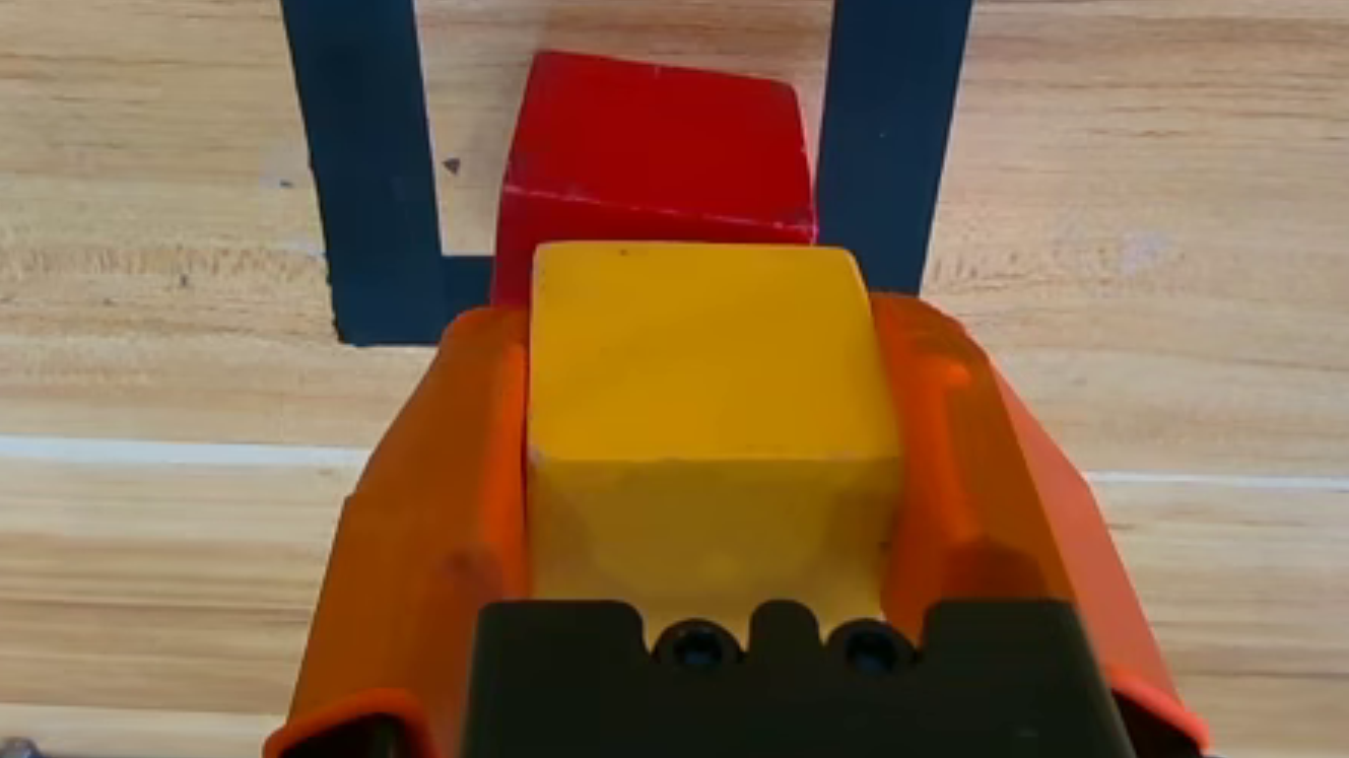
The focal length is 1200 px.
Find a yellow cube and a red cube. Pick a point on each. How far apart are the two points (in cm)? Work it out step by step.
Yellow cube: pixel (714, 430), depth ≈ 12.2 cm
Red cube: pixel (631, 150), depth ≈ 15.9 cm
Offset across the image ≈ 3.4 cm
Depth offset = 15.9 - 12.2 = 3.7 cm
Distance = sqrt(offset across the image^2 + depth offset^2) = sqrt(3.4^2 + 3.7^2) = 5.0 cm
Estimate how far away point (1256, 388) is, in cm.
21.4
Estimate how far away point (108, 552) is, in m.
0.25
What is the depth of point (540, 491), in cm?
12.1
